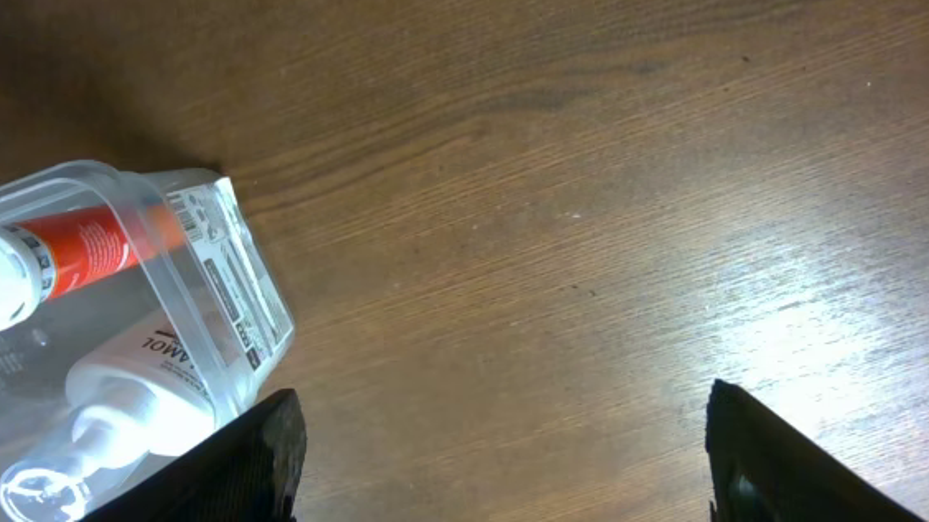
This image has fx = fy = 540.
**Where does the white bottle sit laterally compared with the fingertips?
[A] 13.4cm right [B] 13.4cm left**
B

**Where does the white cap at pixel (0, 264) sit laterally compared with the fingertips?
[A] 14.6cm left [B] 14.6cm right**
A

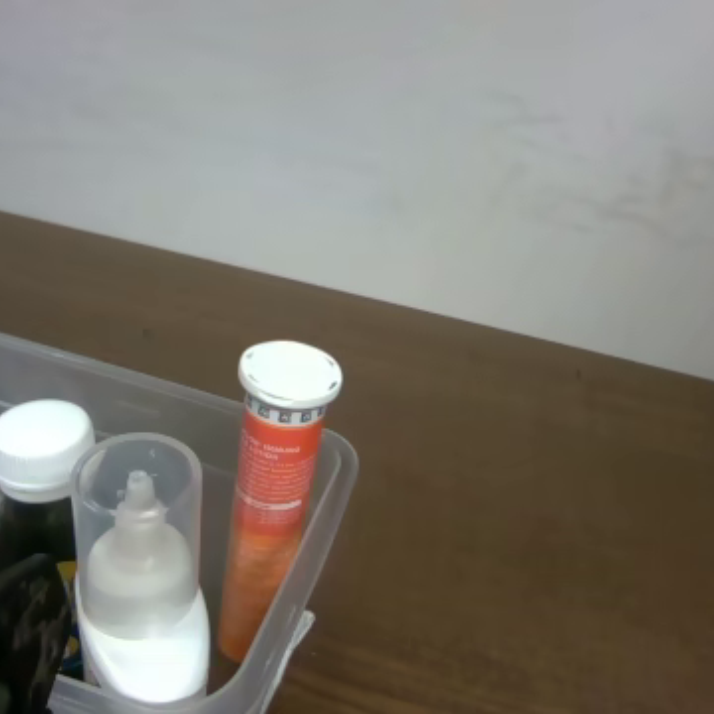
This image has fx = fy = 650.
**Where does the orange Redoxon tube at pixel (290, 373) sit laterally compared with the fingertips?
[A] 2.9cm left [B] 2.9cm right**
A

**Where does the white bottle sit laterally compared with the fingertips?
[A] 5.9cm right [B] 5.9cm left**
B

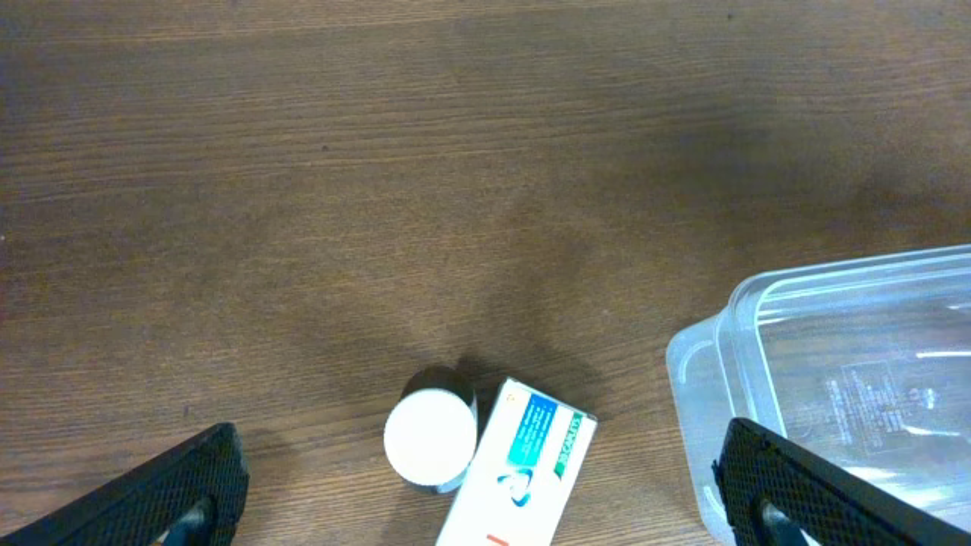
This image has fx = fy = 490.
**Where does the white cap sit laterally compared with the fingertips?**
1.7cm left.

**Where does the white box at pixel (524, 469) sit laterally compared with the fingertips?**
1.8cm right.

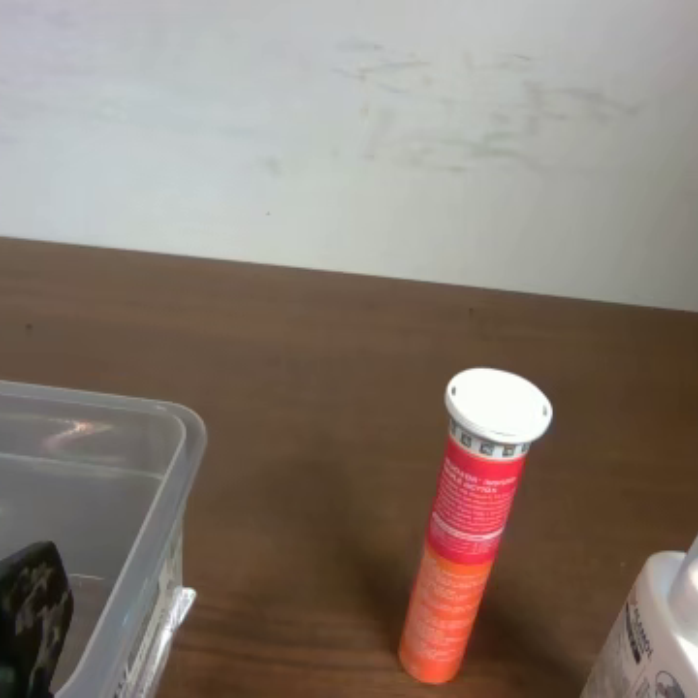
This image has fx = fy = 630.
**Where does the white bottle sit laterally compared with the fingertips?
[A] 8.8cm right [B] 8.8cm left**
A

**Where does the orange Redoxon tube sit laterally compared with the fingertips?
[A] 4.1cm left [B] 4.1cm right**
B

